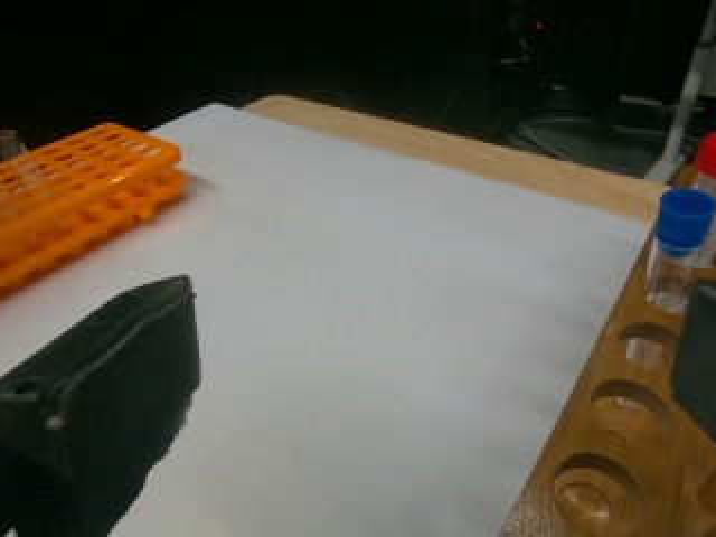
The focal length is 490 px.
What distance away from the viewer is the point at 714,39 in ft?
4.152

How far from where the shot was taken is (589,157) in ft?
5.364

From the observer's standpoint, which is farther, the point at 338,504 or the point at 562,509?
the point at 338,504

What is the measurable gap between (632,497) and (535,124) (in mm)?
1960

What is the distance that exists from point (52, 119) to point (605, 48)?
1.536 metres

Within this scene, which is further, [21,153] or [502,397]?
[21,153]

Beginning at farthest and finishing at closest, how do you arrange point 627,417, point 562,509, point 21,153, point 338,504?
point 21,153 → point 338,504 → point 627,417 → point 562,509

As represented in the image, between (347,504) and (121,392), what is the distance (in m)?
0.177

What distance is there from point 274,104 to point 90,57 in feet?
1.900

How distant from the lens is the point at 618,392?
0.152m

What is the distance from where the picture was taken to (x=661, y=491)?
0.403 ft

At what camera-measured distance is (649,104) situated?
187.6 centimetres

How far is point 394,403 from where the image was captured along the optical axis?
254 millimetres

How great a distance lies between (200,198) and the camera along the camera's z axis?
446mm

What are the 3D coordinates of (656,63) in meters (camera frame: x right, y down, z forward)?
(1.088, -0.746, 1.699)

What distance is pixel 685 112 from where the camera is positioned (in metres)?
1.384

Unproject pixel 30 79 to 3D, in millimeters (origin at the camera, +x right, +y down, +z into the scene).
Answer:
(-593, -344, 909)
